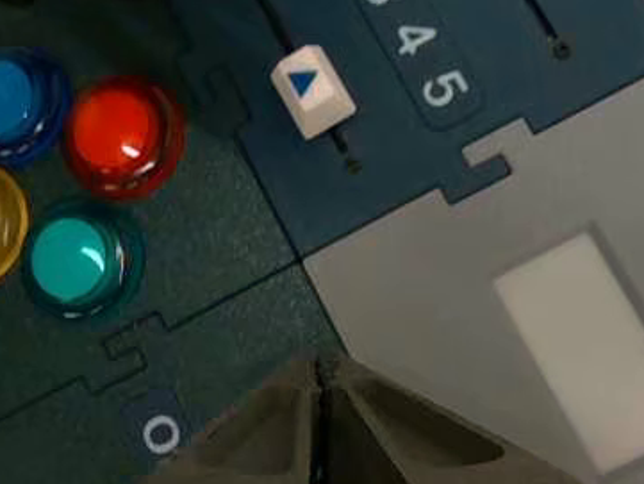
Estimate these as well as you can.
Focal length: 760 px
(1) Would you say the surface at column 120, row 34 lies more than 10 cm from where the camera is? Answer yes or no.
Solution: Yes
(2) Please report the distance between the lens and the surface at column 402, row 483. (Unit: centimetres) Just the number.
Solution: 8.4
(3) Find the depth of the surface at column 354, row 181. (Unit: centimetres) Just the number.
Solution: 18.6
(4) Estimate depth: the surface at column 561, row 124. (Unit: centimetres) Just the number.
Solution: 18.2
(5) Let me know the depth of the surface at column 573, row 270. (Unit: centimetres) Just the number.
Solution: 17.8
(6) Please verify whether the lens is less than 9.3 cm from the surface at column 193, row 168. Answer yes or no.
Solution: No
